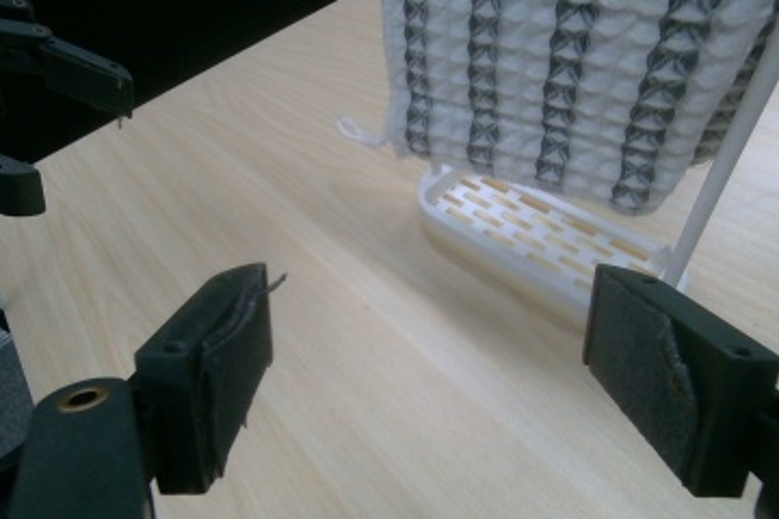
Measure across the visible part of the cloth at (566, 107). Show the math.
Physical size: about 14.3 cm
Edges: (390, 107), (736, 107)
Size in the image = 736 - 390 = 346 px
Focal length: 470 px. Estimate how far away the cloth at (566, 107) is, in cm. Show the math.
Depth = focal length * physical size / size in the image = 470 * 14.3 / 346 = 19.4 cm
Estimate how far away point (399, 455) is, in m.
0.23
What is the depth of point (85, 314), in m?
0.33
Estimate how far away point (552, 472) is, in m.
0.21
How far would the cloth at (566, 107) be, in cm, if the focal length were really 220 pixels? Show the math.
Depth = focal length * physical size / size in the image = 220 * 14.3 / 346 = 9.1 cm
